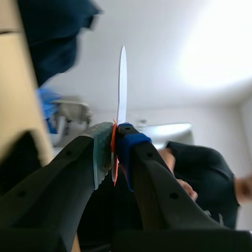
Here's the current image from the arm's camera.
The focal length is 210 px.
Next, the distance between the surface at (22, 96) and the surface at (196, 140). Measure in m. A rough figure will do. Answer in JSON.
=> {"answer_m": 2.59}
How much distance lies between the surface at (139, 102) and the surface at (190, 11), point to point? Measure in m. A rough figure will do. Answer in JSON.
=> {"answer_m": 1.34}
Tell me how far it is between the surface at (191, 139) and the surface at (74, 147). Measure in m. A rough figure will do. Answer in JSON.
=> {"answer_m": 2.66}
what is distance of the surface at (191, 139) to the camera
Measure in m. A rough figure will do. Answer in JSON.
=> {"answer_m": 2.61}
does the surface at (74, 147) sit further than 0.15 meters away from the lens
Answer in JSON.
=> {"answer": false}
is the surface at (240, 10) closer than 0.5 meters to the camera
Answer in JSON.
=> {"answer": false}
